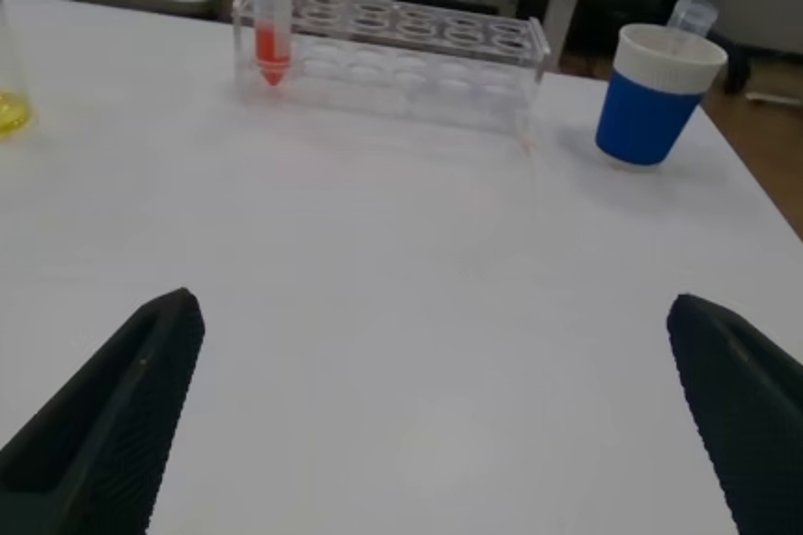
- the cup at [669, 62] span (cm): 10.3
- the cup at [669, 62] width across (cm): 6.5
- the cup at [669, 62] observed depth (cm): 41.6
